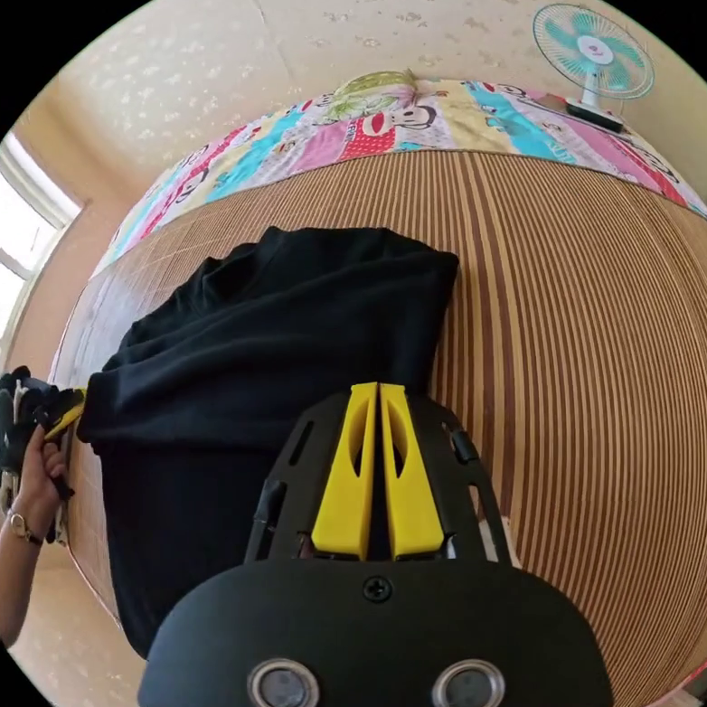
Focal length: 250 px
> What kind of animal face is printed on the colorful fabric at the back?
A cartoon monkey face
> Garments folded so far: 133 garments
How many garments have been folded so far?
133 garments
> How far back from the lens is the surface at column 463, row 289? No need to be exact.
About 184 mm.
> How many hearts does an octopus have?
Three
> Are the camera and the surface at column 468, row 391 separated by more than 300 mm? Reply YES or NO.
NO.
> What's the camera's distance to the striped bamboo mat at column 595, row 386? No need to be exact.
About 128 mm.
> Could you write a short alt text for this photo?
A gripper with yellow fingers reaches toward a black garment while a person's hand holds another tool at the left.
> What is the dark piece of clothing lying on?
A brown striped mat
